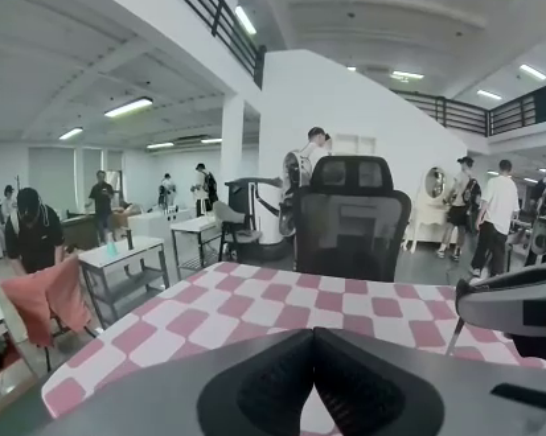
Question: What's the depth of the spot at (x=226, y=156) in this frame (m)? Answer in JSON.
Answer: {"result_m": 3.064}

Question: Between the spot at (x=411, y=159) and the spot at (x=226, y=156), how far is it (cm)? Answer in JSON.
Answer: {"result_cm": 324.1}

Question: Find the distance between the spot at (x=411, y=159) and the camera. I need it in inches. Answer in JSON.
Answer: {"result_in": 121.4}

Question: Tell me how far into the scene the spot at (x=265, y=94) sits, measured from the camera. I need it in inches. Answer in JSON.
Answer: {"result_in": 145.1}

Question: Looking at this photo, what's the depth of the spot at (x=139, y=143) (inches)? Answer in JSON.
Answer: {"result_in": 232.5}

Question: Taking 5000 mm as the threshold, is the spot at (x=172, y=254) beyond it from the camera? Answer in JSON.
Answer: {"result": false}

